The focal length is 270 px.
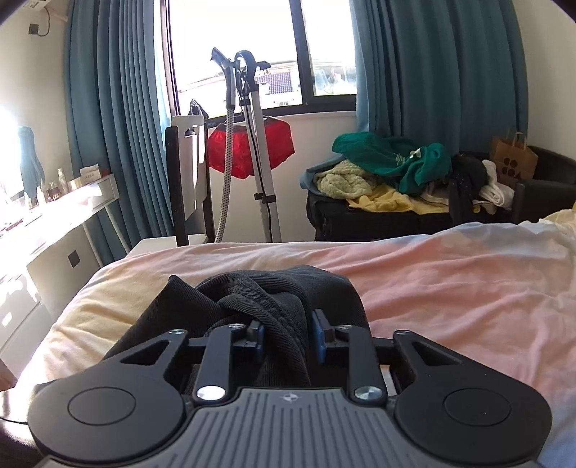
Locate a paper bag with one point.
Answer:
(513, 158)

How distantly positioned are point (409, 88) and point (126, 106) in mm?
1694

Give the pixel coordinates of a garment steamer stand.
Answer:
[251,143]

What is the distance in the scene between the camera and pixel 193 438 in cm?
4.5

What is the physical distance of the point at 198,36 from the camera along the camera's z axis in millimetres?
1305

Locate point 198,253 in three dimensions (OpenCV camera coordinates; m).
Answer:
(-0.156, 0.004, 0.435)

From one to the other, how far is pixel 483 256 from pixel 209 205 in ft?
3.534

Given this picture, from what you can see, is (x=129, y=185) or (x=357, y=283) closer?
(x=357, y=283)

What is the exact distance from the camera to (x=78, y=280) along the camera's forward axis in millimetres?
1406

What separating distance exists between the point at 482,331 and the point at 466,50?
1.800 metres

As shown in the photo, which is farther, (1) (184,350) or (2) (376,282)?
(2) (376,282)

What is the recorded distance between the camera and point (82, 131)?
1.289 metres

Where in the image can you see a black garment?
[273,298]

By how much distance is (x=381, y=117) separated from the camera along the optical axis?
131.0 cm

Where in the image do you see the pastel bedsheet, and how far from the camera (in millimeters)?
[449,288], 328 millimeters

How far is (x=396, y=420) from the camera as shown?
0.052m

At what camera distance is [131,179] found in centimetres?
147.0

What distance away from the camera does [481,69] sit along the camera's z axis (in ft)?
3.629

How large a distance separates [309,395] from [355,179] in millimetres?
1268

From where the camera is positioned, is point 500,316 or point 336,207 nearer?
point 500,316

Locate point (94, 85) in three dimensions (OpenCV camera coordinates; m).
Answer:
(-1.324, -1.117, 1.176)

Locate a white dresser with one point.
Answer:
(54, 230)
